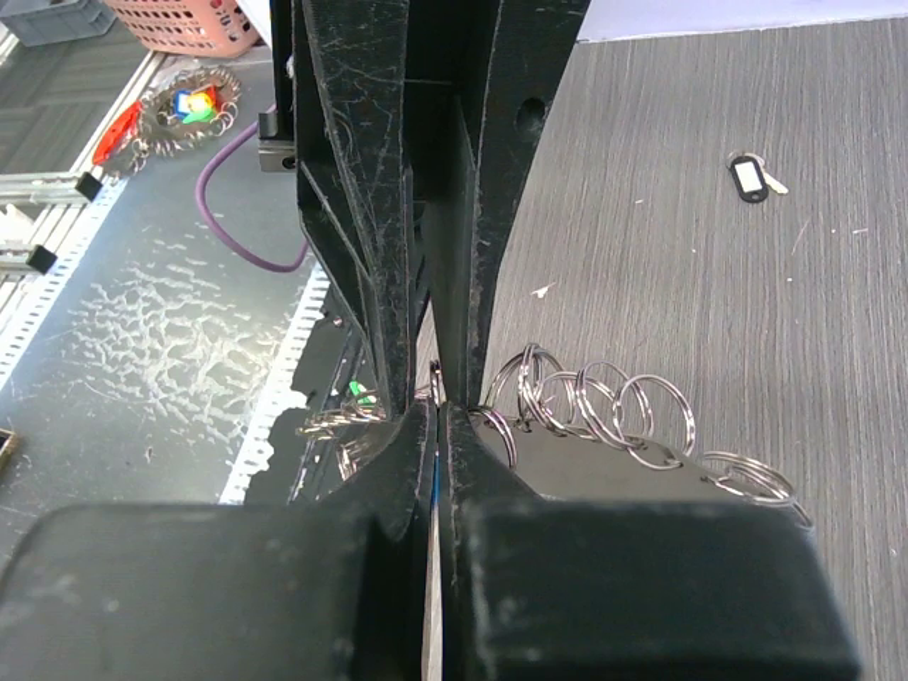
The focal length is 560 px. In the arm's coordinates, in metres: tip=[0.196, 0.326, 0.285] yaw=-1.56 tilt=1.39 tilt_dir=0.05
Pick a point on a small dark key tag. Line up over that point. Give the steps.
Small dark key tag: pixel (748, 178)
Where the gripper would land: (533, 564)
Offset right in the picture ~ 0.207 m
Offset up in the picture ~ 0.299 m
Picture right, in the arm's axes = (cos(yaw), sin(yaw)) = (cos(-1.56), sin(-1.56)) = (0.011, -1.000)
Picture up, in the arm's axes = (-sin(yaw), cos(yaw)) = (1.000, 0.011)
Move = offset right * picture right + offset up * picture up = 0.207 * (0.011, -1.000) + 0.299 * (1.000, 0.011) = (0.301, -0.204) m
Goal = tip + move = (0.196, 0.326) + (0.301, -0.204) = (0.497, 0.122) m
Length of the move = sqrt(0.301**2 + (-0.204)**2) = 0.364 m
Already lined up (within 0.02 m)? 0.364 >= 0.02, so no
